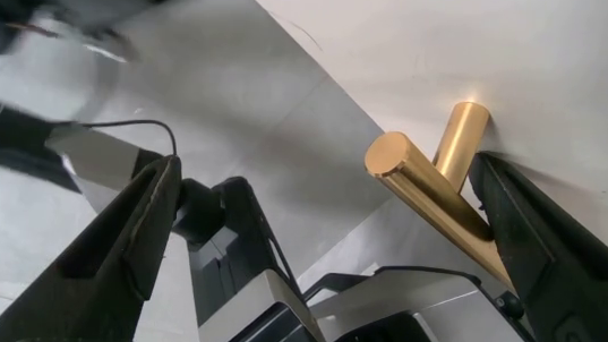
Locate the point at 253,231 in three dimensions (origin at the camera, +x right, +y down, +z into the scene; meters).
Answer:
(-0.084, 0.100, 0.610)

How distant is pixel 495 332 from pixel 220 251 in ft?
1.612

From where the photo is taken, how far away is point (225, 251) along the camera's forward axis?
2.012 feet

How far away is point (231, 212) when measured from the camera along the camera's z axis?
664 millimetres

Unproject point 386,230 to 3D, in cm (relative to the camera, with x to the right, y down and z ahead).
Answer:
(21.0, 15.2, 94.9)

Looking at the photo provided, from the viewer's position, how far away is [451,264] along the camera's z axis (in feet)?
2.566

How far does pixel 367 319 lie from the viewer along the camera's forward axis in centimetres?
72.6

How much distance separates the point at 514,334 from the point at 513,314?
37 millimetres

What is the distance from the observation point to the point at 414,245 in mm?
867

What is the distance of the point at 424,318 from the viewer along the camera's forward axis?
0.698m

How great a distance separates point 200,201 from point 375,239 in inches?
20.07

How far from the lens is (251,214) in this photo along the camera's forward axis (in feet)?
2.069

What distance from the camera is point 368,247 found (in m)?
0.977

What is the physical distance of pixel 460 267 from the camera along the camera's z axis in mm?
764

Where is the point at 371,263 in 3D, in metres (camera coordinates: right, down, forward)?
(0.173, 0.236, 0.949)
